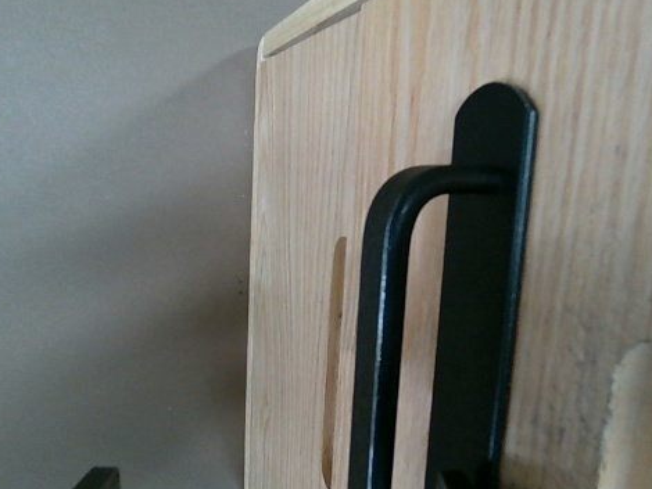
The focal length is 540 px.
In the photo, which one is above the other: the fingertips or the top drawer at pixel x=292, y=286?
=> the top drawer at pixel x=292, y=286
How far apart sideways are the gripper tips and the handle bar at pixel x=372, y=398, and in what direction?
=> right: 2.6 cm
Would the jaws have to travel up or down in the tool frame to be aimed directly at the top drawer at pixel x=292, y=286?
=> up
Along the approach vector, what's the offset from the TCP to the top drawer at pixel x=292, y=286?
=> 13.6 cm
